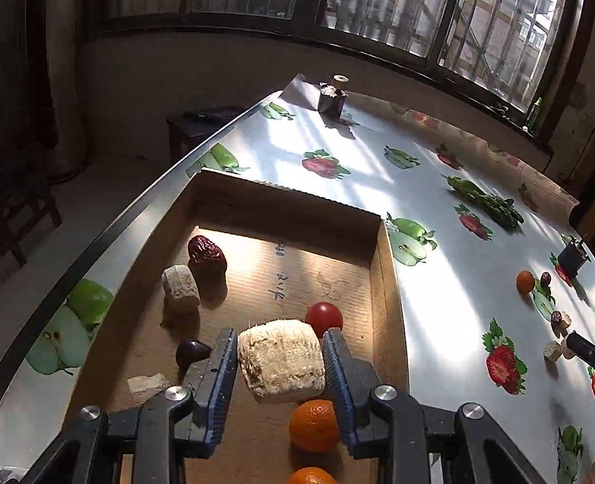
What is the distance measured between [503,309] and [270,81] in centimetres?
130.4

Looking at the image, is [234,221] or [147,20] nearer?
[234,221]

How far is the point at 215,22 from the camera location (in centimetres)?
117.0

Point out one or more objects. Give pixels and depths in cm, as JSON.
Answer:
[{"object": "cherry tomato", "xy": [324, 317], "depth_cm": 21.4}, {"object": "dark fruit", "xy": [192, 352], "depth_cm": 17.6}, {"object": "red date", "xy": [206, 253], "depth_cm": 23.4}, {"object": "cardboard box", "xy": [386, 271], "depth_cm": 26.4}]

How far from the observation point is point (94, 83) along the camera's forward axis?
1307 millimetres

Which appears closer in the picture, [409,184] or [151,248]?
[151,248]

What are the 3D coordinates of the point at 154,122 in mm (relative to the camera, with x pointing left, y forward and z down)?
(812, 1470, -698)

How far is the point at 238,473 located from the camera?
0.14m

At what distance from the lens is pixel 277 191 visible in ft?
0.99

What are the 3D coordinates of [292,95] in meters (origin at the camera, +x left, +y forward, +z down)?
(0.007, 0.618, -0.332)

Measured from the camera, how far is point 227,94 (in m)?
1.31

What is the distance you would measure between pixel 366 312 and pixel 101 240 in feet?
0.87

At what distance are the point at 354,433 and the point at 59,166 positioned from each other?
198.5 centimetres

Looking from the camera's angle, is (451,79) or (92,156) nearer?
(451,79)

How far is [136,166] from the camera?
1.60m

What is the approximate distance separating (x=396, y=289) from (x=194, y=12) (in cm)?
167.0

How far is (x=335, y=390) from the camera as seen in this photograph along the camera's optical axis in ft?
0.27

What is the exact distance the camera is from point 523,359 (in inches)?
10.03
